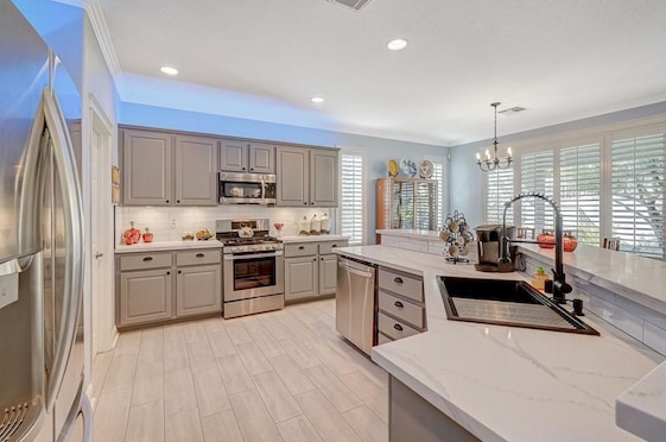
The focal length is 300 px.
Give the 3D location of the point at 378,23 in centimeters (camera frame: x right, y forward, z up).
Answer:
(33, 221, 149)

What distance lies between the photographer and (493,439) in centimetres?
66

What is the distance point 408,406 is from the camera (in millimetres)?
948

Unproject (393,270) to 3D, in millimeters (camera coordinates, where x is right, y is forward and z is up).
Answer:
(486, 2491, -396)

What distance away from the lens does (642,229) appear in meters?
4.06

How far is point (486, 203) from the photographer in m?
6.02

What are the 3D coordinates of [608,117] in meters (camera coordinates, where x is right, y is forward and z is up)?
(3.88, 4.37, 1.48)

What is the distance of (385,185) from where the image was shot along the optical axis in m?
5.51

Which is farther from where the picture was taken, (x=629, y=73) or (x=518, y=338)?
(x=629, y=73)

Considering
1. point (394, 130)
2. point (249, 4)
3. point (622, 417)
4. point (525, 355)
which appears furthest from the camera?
point (394, 130)

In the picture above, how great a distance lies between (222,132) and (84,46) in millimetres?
2472

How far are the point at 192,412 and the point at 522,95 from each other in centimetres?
470

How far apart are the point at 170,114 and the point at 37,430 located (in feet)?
13.6

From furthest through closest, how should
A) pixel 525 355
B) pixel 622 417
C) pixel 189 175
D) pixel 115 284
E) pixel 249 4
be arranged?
pixel 189 175 → pixel 115 284 → pixel 249 4 → pixel 525 355 → pixel 622 417

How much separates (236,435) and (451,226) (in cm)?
213

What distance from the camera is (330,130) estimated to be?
5255mm

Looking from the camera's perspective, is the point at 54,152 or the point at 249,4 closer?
the point at 54,152

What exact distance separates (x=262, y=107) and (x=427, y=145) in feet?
12.6

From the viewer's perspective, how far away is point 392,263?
2.47 m

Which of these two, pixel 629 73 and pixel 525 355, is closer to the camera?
pixel 525 355

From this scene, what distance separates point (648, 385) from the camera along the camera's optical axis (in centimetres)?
47

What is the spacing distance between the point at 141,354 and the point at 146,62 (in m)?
2.76

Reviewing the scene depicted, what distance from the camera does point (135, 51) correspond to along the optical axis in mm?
2538
